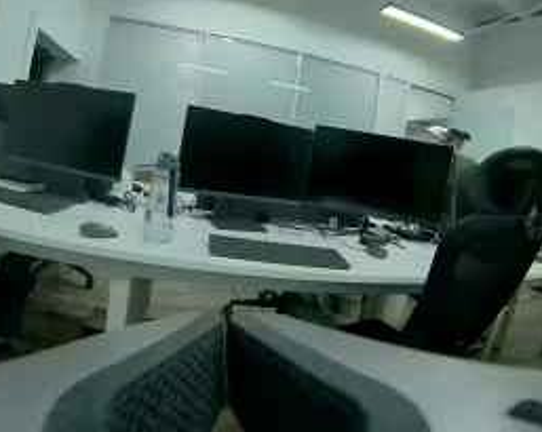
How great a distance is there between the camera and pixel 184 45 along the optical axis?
3228 mm

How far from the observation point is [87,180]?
115.2cm

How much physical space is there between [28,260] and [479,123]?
5207 millimetres

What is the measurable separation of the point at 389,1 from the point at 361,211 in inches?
151.26

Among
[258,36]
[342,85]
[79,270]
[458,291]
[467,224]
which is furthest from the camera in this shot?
[342,85]

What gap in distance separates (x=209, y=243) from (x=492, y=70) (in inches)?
195.43

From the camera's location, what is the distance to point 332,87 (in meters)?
3.777

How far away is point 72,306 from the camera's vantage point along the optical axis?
161.4cm

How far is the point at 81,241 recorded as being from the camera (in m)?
0.720

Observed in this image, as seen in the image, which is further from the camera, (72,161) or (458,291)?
(72,161)

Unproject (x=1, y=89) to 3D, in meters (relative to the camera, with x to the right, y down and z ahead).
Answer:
(-1.285, -0.570, 1.107)

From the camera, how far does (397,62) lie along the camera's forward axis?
3.918 metres

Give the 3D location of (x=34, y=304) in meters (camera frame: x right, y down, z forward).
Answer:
(-1.292, 0.552, 1.496)

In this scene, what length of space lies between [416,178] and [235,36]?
2975 mm

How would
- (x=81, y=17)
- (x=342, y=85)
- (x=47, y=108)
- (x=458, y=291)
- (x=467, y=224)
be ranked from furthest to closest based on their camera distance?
(x=342, y=85)
(x=81, y=17)
(x=47, y=108)
(x=458, y=291)
(x=467, y=224)

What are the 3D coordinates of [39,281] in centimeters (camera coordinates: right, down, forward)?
(-144.9, 47.4, 172.0)

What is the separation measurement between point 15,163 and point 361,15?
419.8cm

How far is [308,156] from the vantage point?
131.7cm

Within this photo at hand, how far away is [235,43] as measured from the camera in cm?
336.9

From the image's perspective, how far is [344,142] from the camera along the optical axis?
132.5 cm

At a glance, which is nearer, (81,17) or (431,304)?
(431,304)

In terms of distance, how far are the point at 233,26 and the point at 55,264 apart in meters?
3.152
